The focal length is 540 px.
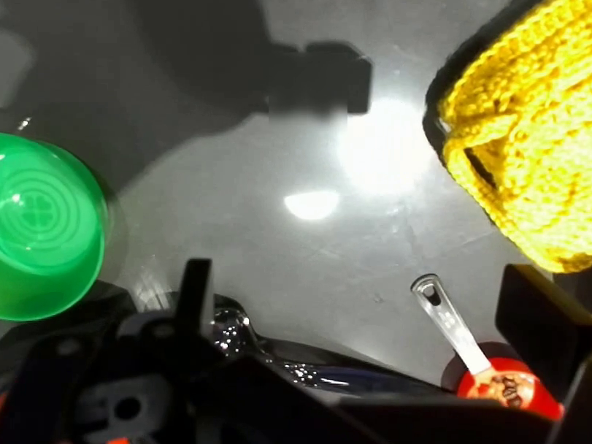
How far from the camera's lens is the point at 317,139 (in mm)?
343

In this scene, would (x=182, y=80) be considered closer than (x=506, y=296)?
No

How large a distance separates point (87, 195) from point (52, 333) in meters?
0.099

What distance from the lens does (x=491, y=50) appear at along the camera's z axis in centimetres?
30.4

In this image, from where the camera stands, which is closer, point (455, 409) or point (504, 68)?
point (455, 409)

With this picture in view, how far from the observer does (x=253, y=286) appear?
375mm

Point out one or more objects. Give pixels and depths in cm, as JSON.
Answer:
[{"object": "green cup", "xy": [7, 228], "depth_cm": 35.7}]

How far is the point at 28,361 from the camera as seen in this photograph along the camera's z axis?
3.95 inches

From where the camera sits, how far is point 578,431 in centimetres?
8.0

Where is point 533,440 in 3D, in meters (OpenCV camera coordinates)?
(0.038, 0.035, 0.089)

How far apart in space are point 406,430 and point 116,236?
0.308m

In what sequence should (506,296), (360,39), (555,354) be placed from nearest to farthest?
(555,354)
(506,296)
(360,39)

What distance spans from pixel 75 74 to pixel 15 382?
10.94 inches

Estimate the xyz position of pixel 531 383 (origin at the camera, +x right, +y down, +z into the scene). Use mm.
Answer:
(157, 109, 370)

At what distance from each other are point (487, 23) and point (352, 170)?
116 mm

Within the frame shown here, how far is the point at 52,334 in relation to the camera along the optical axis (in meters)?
0.348

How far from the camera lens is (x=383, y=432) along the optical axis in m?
0.088

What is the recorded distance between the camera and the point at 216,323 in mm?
361
